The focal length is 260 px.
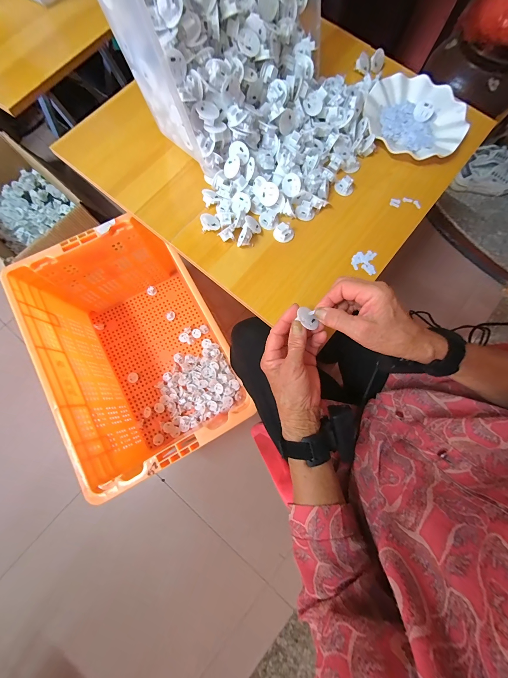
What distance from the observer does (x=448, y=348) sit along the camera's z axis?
28.5 centimetres

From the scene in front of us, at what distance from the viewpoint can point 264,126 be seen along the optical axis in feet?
1.315

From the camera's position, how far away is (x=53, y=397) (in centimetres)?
55.0

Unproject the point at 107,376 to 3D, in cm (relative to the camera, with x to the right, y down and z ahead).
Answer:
(-46.2, 12.0, 80.7)

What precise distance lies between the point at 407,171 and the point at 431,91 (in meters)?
0.171

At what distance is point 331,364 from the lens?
632mm

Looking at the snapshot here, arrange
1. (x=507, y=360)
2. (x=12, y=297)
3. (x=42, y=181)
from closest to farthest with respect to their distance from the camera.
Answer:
(x=507, y=360)
(x=12, y=297)
(x=42, y=181)

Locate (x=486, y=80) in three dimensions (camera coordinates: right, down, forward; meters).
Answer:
(0.713, -0.794, 0.784)

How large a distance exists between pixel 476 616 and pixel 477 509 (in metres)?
0.080

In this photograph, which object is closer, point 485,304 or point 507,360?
point 507,360

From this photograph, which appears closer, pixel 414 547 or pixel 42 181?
pixel 414 547

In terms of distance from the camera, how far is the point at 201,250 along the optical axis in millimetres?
419

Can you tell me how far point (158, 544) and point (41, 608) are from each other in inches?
16.78

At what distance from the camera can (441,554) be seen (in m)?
0.198

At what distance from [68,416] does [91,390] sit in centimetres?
13.6

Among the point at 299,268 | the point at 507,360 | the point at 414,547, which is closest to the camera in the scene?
the point at 414,547

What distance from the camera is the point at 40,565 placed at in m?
0.913

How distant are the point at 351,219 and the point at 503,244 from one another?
0.904 m

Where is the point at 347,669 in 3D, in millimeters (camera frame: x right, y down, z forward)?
(72, 253, 195)

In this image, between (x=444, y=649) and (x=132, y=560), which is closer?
(x=444, y=649)

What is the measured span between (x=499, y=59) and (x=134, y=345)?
1.444m

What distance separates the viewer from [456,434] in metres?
0.287

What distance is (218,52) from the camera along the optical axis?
14.46 inches
